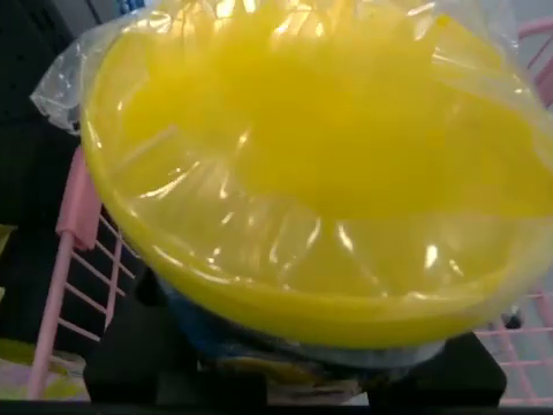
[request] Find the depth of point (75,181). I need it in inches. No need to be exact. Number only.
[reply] 9
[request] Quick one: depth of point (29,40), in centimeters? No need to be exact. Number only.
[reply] 28
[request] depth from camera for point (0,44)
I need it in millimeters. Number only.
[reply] 277
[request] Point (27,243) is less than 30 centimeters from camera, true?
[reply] No
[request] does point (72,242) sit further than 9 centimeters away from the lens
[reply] Yes
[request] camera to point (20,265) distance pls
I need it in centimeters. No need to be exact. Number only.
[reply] 45
